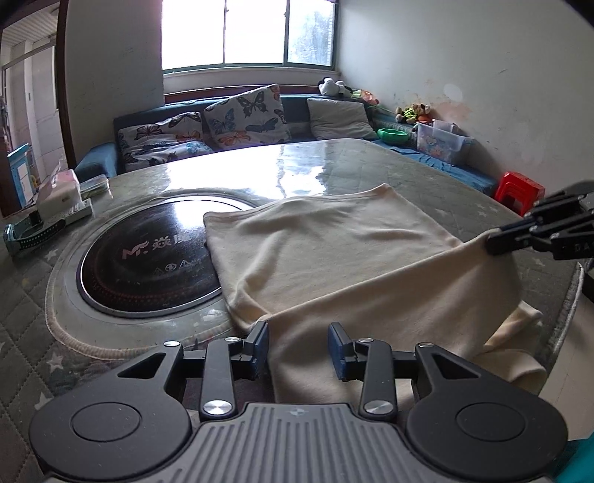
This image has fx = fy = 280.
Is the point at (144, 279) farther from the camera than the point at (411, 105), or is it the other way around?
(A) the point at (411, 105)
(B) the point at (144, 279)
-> A
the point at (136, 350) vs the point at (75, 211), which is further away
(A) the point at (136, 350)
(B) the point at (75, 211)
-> B
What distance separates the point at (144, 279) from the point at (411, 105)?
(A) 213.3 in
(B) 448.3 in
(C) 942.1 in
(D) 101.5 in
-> D
